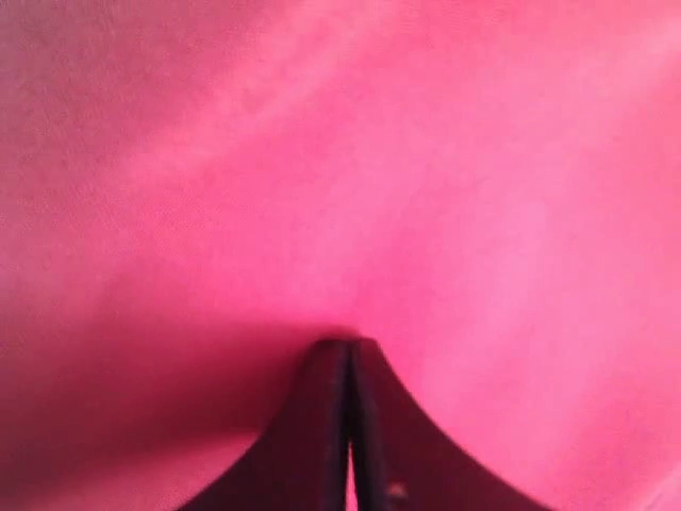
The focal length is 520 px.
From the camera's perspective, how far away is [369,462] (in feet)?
0.24

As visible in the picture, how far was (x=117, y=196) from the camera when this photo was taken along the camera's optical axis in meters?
0.09

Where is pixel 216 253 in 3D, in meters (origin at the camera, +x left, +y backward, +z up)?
(0.022, -0.097, -0.004)

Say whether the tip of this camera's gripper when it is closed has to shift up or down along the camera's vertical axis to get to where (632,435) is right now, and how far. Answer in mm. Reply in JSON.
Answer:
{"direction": "down", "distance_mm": 23}

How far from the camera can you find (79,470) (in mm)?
100

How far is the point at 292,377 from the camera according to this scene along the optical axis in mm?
114

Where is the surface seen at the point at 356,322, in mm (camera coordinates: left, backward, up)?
(-4, -116, -19)

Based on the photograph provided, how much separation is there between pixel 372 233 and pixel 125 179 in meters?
0.05

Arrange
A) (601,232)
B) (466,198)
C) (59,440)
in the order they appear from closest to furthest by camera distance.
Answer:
(59,440), (466,198), (601,232)

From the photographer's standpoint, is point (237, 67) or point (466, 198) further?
point (466, 198)

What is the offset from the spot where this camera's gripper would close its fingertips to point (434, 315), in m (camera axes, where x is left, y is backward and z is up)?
(-0.021, -0.005, 0.014)

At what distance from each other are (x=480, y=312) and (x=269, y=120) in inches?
2.84

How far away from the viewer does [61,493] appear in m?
0.10

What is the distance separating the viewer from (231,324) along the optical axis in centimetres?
10.3

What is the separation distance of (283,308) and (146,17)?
0.06 meters

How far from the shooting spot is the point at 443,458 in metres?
0.07

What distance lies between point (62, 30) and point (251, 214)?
0.04 m

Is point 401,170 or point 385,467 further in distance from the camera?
point 401,170

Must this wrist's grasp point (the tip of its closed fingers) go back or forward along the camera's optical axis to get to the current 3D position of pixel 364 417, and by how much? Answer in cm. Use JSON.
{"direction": "back", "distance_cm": 3.5}

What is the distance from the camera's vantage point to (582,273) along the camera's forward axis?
138 millimetres

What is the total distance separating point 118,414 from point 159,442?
11 millimetres

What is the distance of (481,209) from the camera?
0.394 ft

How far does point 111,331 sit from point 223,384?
0.03 metres

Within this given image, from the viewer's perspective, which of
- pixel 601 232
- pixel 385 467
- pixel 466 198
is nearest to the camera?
pixel 385 467

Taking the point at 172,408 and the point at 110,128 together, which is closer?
the point at 110,128

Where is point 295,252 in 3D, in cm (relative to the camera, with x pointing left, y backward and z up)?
(0.9, -10.4, -0.4)

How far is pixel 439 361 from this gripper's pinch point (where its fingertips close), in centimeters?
2.5
